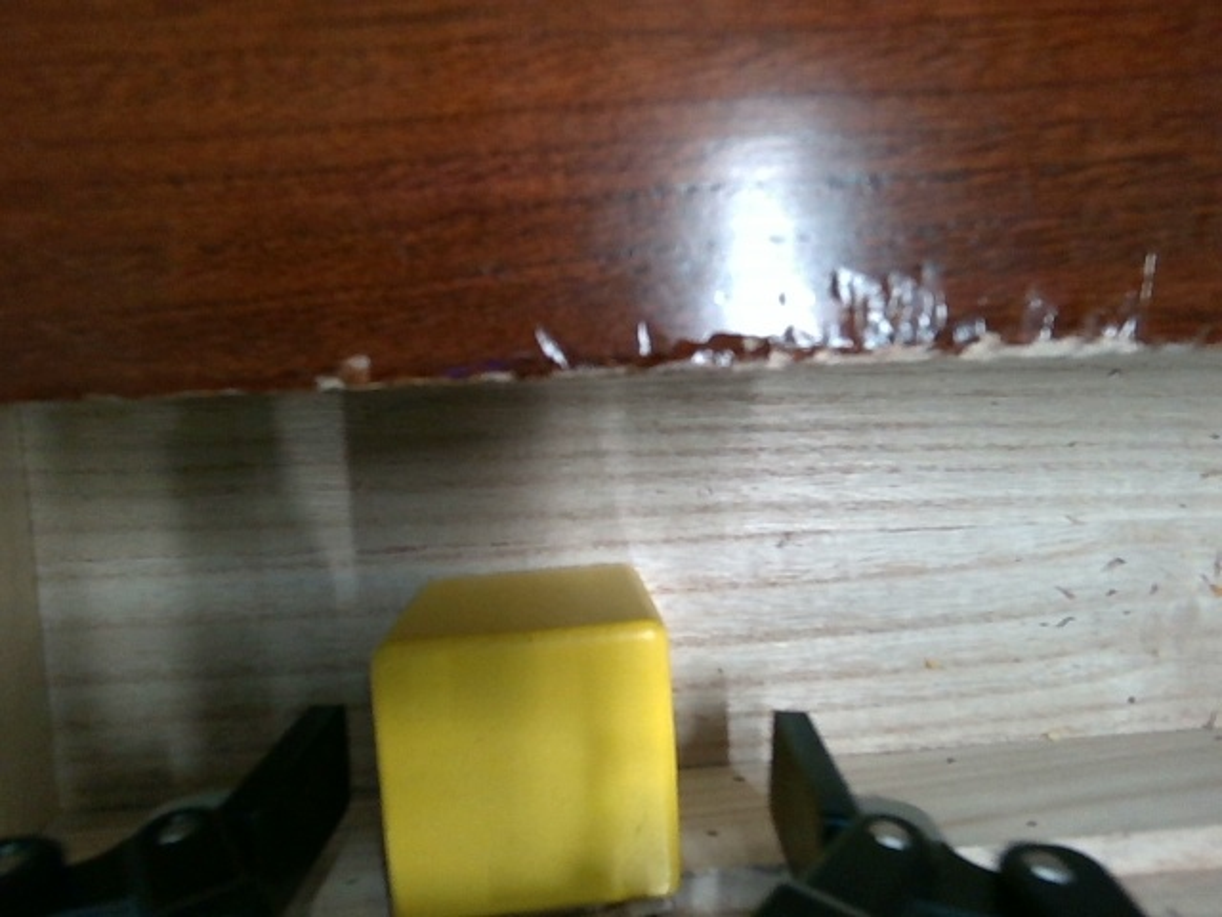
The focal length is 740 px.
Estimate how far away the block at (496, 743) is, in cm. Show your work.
True size ≈ 4.9 cm
Edge pixels: (377, 754), (674, 729)
Apparent size = sqrt((674 - 377)^2 + (754 - 729)^2) = 298 px
Depth = focal length * true size / apparent size = 740 * 4.9 / 298 = 12.2 cm
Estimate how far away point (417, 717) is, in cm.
11.9
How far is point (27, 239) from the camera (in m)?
0.076
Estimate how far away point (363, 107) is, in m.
0.078
